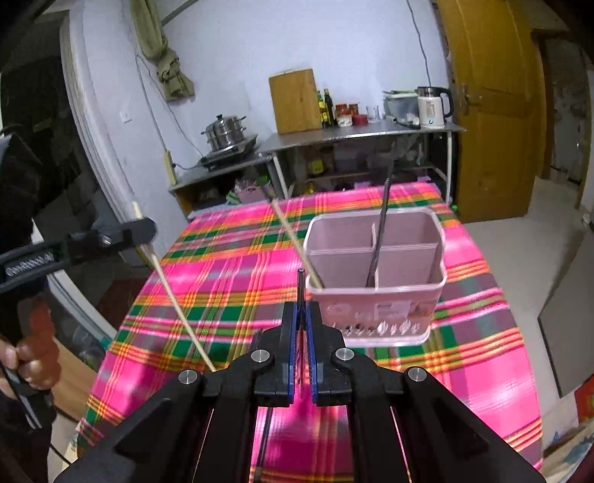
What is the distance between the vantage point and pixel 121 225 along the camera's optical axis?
0.408ft

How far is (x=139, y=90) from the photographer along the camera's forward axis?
102.5 centimetres

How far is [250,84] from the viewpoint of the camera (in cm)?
137.5

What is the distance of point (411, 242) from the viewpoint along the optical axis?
273 millimetres

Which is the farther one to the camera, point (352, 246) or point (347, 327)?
point (352, 246)

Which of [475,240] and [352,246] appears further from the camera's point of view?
[475,240]

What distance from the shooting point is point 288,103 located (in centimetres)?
140.4

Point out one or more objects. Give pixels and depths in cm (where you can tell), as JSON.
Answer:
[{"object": "wooden chopstick", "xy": [296, 243], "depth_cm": 23.9}, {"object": "holder", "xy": [376, 300], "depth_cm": 22.2}, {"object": "thin dark metal chopstick", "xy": [300, 285]}]

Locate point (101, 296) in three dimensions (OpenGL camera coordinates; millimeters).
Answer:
(-2038, -542, -1739)

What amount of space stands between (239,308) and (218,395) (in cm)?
34.4

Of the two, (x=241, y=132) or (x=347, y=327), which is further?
(x=241, y=132)

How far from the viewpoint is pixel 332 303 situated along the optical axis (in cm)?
24.1

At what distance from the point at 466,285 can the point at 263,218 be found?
0.505 meters

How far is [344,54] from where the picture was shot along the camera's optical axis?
116.9 cm

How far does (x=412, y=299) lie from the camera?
212 millimetres

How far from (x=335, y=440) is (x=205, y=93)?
6.459 feet

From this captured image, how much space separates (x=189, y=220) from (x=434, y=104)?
5.645 feet

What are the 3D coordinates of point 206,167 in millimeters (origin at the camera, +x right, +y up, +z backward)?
(-573, 476, -1353)
